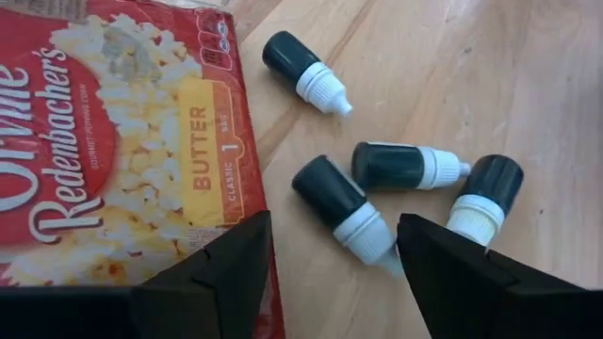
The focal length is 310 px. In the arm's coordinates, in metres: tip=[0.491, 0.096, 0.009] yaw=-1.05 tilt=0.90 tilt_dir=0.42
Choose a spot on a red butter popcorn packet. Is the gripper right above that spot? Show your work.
Red butter popcorn packet: at (104, 150)
Where the gripper would land: (332, 222)
Offset right in the image ≈ -0.076 m
Offset up in the image ≈ 0.015 m
Image right, in the arm's axes = (cos(yaw), sin(yaw)) = (cos(-1.05), sin(-1.05)) = (0.498, -0.867)
Image up, in the arm's axes = (-sin(yaw), cos(yaw)) = (0.867, 0.498)
Move = offset right × image right + offset up × image up = -0.076 × (0.498, -0.867) + 0.015 × (0.867, 0.498) = (-0.025, 0.073) m
New position = tip + move = (0.491, 0.096) + (-0.025, 0.073) = (0.466, 0.169) m
Distance to move = √((-0.025)² + 0.073²) = 0.077 m
Lined up (within 0.02 m)? 0.077 ≥ 0.02, so no
